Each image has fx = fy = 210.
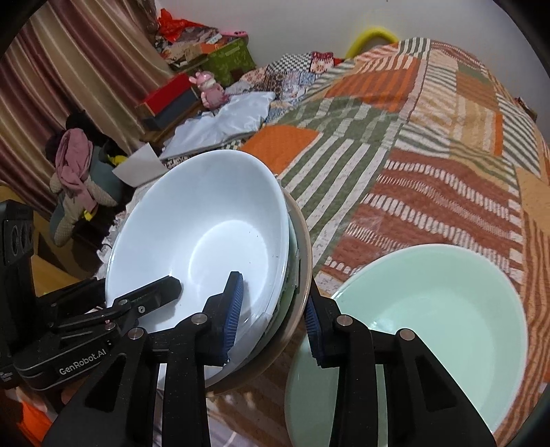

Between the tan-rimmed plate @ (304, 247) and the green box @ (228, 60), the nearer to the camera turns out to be the tan-rimmed plate.
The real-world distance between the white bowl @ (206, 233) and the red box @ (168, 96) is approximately 97.5 centimetres.
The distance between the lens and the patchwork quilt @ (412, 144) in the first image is 21.3 centimetres.
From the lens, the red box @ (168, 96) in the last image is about 77.9 centimetres away.
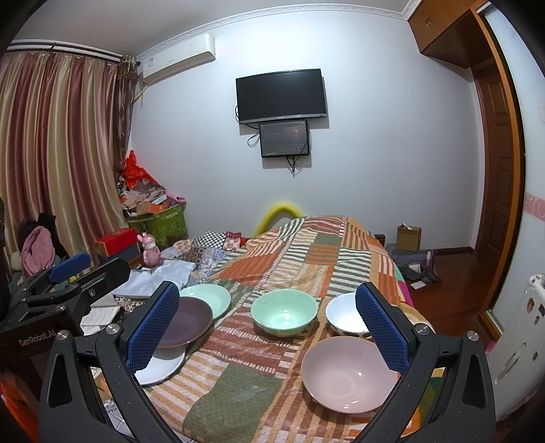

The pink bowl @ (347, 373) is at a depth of 27.4 centimetres.
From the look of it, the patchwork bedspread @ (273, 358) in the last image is 32.8 centimetres from the camera.
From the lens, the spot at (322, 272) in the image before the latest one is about 16.7 centimetres away.
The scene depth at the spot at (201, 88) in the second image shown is 161.3 centimetres.
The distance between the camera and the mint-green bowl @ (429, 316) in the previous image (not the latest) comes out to 10.9 centimetres.
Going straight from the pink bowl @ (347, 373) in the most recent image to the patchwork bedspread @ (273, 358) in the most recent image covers 13.8 centimetres.
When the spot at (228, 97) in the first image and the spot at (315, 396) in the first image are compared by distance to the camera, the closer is the spot at (315, 396) in the first image.
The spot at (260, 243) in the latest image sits 92.7 centimetres from the camera.
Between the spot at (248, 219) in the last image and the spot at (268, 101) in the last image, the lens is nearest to the spot at (268, 101) in the last image.
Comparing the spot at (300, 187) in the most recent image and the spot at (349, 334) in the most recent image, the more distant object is the spot at (300, 187) in the most recent image.
